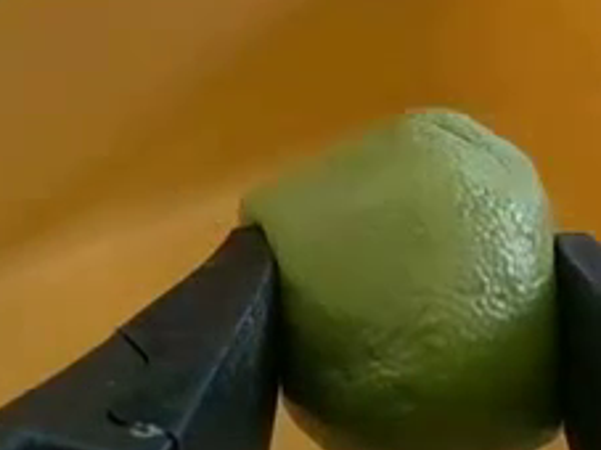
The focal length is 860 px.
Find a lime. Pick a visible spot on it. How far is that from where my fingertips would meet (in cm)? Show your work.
Where the fingertips would meet: at (407, 284), depth ~ 11.0 cm
Lime: at (406, 221), depth ~ 9.7 cm
Forward = object depth - fingertip depth = 9.7 - 11.0 = -1.3 cm
Right of the fingertips ~ -0.1 cm
Down from the fingertips ~ -0.9 cm
Straight-line distance = sqrt(forward**2 + right**2 + down**2) = sqrt((-1.3)**2 + (-0.1)**2 + (-0.9)**2) = 1.6 cm
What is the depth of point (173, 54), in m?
0.201
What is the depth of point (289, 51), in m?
0.212
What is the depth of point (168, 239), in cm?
22.8
